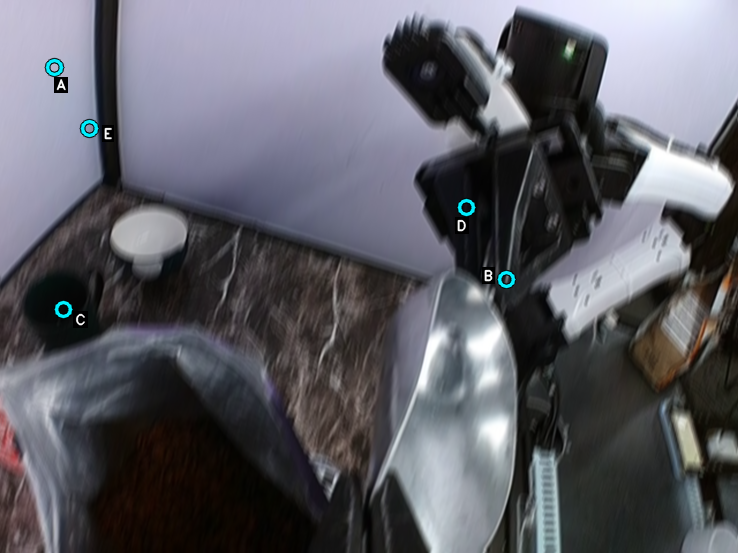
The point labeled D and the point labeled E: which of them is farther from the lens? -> point labeled E
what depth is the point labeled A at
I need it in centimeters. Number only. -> 41.5
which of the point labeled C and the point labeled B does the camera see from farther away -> point labeled C
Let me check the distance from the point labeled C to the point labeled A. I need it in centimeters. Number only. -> 37.1
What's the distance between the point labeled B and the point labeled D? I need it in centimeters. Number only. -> 4.2
